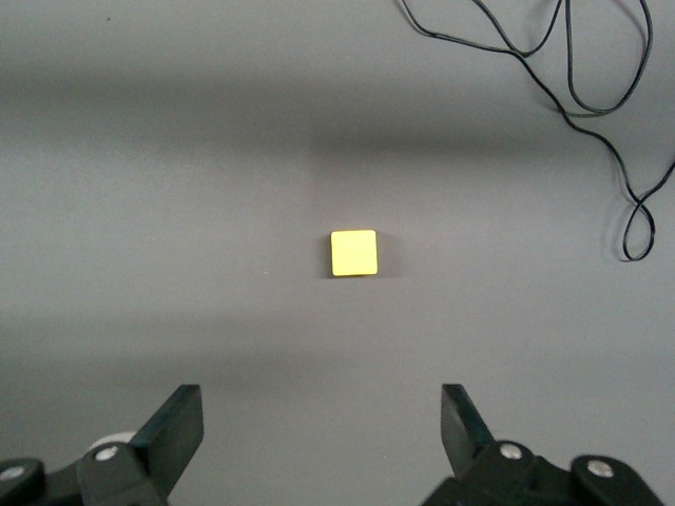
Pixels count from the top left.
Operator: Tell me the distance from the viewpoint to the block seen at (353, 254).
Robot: Approximately 46.4 cm.
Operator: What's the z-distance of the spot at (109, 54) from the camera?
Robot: The camera is 50.4 cm from the spot at (109, 54).
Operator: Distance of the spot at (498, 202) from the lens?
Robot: 50.8 cm.
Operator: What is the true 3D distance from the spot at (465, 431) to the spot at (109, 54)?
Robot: Roughly 58.8 cm.
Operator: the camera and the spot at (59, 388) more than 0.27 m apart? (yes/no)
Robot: Yes
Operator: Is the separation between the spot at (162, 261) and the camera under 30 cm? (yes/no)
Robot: No
